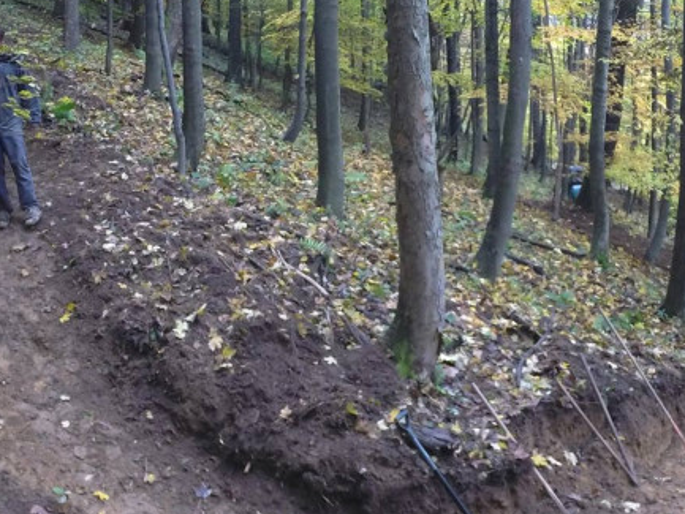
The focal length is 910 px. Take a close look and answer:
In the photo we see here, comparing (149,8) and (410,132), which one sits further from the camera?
(149,8)

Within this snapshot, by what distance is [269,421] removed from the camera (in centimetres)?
793

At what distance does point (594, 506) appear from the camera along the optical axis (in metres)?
8.72

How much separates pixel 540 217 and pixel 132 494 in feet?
43.5

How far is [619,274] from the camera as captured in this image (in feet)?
49.6

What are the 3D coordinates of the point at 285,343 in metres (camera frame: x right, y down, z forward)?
(-0.52, 0.82, 8.67)

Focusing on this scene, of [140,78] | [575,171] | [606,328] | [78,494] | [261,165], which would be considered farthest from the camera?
[575,171]

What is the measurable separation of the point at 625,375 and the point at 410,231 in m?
3.61

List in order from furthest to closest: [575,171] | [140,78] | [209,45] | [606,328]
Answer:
[209,45] > [575,171] > [140,78] > [606,328]

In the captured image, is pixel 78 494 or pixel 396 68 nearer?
pixel 78 494

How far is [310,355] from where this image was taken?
867 centimetres

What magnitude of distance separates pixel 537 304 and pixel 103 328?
5436mm

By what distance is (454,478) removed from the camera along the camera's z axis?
796cm

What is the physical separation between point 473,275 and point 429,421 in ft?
13.1

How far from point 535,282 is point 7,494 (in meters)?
8.15

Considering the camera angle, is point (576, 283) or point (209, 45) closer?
point (576, 283)

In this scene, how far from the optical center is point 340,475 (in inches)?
300

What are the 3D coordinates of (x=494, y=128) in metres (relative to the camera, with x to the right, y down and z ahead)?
(2.76, -2.30, 16.48)

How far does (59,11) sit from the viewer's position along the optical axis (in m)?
28.5

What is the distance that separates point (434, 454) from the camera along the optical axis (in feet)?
26.3

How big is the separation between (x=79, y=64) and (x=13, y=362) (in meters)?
11.2

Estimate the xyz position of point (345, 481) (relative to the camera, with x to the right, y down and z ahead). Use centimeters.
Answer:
(3, 188, 760)

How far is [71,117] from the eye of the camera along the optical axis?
12.9 meters
